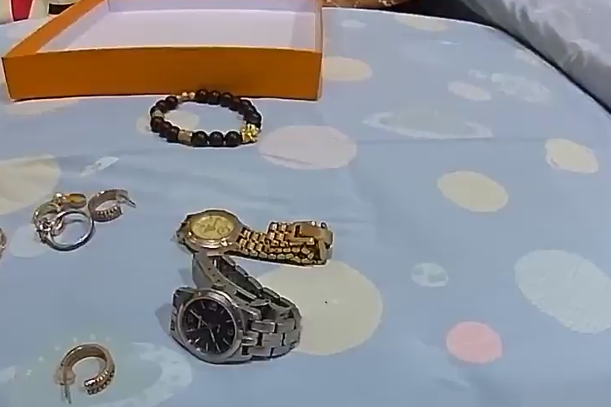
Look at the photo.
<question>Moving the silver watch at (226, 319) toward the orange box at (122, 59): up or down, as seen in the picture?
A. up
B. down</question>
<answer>A. up</answer>
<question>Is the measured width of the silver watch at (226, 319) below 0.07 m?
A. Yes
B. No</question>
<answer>A. Yes</answer>
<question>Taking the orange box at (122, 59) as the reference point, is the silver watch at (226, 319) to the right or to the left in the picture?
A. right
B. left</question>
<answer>A. right</answer>
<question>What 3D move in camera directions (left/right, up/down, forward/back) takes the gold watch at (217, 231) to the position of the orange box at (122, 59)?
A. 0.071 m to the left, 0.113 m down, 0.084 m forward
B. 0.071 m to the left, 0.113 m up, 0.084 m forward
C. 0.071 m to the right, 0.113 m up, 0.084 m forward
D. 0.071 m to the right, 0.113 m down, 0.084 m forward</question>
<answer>B. 0.071 m to the left, 0.113 m up, 0.084 m forward</answer>
